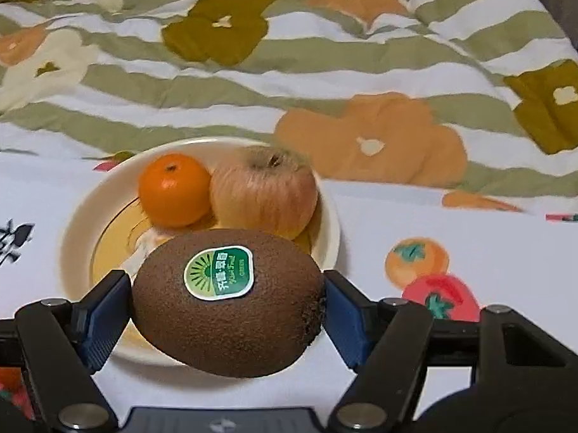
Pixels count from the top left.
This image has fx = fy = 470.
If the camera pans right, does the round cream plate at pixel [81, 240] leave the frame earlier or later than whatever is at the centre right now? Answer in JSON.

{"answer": "earlier"}

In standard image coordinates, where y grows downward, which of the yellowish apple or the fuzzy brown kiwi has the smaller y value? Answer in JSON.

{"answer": "the yellowish apple"}

